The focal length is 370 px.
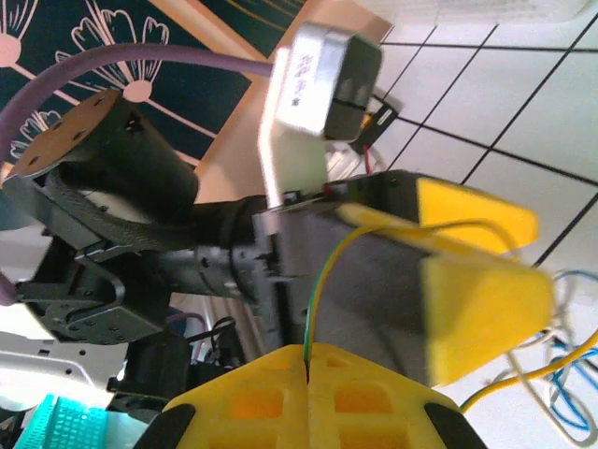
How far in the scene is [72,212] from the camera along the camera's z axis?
0.16 meters

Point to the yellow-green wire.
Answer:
(321,281)

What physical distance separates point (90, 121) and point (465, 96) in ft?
1.16

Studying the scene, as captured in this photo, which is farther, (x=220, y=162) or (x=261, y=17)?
(x=220, y=162)

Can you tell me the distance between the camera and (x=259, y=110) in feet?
2.05

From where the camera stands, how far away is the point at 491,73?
365 millimetres

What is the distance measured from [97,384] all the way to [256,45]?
0.51 metres

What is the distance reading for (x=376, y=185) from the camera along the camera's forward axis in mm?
200

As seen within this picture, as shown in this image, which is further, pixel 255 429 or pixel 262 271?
pixel 262 271

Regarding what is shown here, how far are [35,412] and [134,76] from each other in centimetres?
48.3

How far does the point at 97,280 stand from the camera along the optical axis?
21.3 centimetres

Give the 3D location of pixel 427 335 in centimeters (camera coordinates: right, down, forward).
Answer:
(3.2, 2.7, 9.2)

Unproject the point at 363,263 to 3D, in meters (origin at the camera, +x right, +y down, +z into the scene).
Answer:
(0.017, 0.009, 0.097)

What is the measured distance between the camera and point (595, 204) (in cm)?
24.4

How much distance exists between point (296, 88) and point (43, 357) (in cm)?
32.8

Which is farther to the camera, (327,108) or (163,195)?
(163,195)

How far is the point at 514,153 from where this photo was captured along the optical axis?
306 millimetres

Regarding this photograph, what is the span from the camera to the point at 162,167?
16.9 cm
